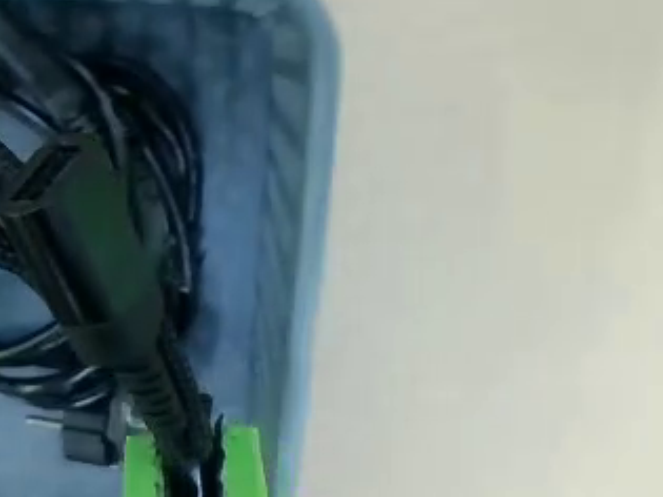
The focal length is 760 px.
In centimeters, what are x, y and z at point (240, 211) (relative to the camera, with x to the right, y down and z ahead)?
(-3.6, -1.5, 30.7)

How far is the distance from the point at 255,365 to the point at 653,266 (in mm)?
188

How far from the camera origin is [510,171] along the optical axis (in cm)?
31.7

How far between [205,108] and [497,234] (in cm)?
13.3

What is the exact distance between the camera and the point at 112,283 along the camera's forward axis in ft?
0.356

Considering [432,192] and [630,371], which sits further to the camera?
[630,371]

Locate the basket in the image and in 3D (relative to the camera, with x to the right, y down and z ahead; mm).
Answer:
[306, 158], at (-6, -21, 181)

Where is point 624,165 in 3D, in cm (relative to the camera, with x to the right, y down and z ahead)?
(12.9, -3.7, 32.0)

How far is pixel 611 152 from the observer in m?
0.318

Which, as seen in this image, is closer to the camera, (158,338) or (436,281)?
(158,338)

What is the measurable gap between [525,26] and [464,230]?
8.9 centimetres

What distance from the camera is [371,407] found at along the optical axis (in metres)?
0.344

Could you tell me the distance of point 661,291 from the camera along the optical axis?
340 millimetres

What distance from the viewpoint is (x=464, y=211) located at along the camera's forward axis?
1.051 feet

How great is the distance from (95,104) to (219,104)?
5.9 centimetres

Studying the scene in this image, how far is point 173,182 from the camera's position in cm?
28.8

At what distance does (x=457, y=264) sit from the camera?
0.327m
